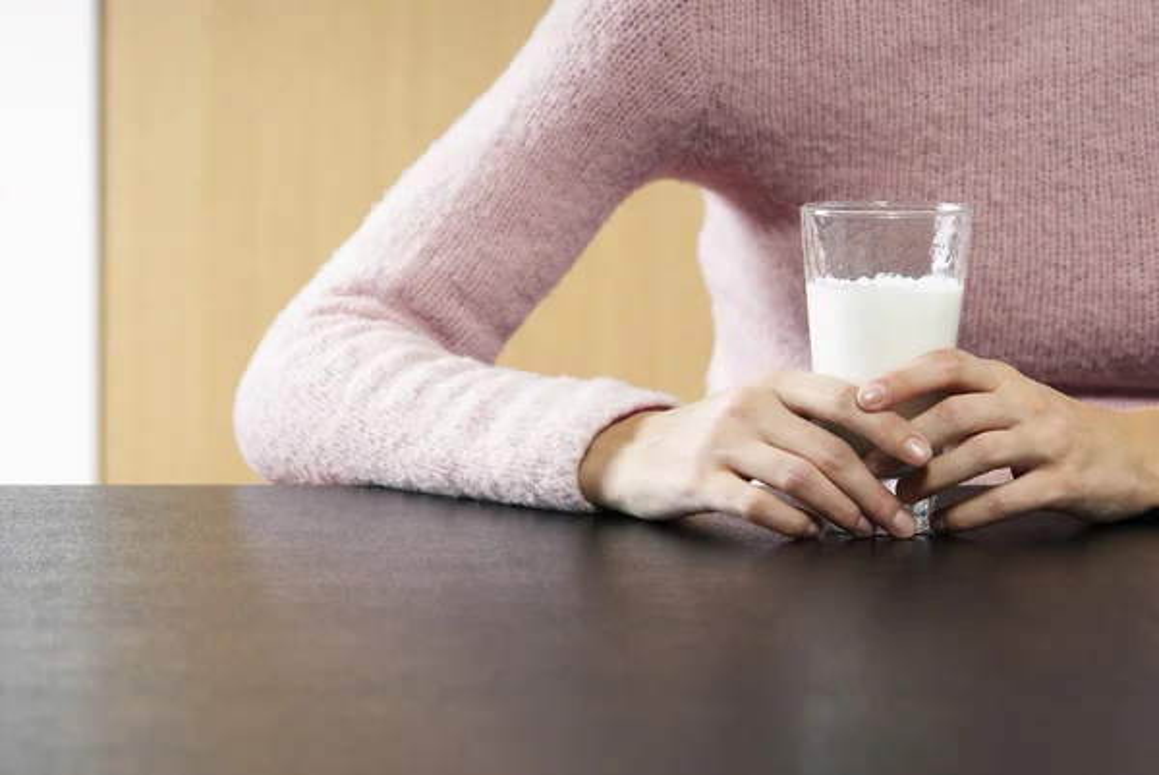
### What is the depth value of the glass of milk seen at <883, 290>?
About 107.5 centimeters

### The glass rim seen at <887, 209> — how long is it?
About 7.5 centimeters

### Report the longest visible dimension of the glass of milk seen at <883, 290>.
About 14.6 centimeters

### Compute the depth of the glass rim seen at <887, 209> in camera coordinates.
About 107.6 centimeters

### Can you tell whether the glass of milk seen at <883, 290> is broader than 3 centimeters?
Yes

